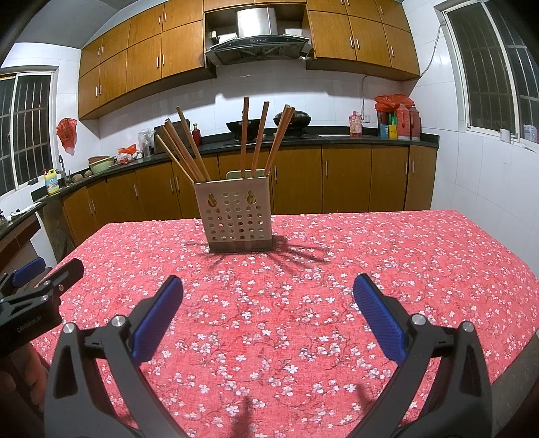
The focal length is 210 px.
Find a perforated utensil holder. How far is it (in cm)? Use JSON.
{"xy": [234, 210], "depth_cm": 35.8}
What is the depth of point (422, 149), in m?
1.36
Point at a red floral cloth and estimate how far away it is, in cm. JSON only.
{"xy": [268, 347], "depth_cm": 20.2}
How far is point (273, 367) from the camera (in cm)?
17.7
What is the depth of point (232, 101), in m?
1.75
